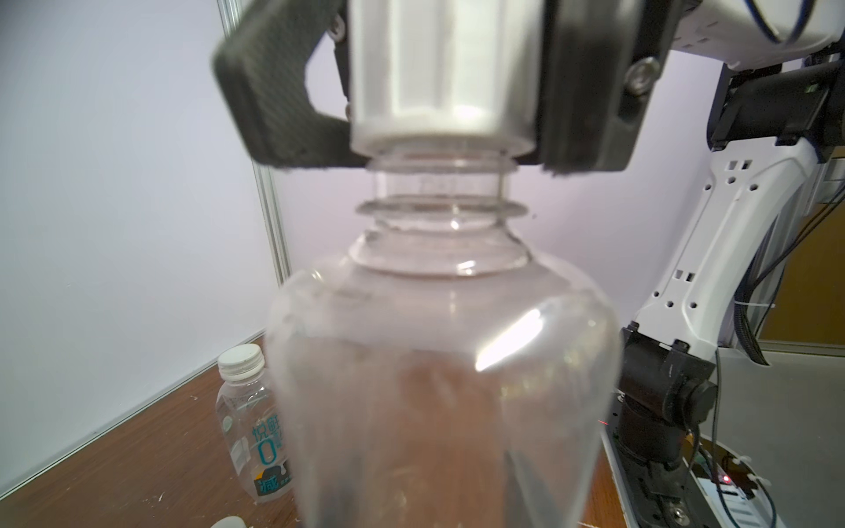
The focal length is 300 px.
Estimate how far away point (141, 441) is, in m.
0.43
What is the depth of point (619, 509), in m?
0.31
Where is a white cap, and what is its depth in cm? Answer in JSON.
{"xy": [239, 361], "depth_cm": 30.7}
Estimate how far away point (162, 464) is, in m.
0.39
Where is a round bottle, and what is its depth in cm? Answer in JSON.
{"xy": [247, 415], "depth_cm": 31.5}
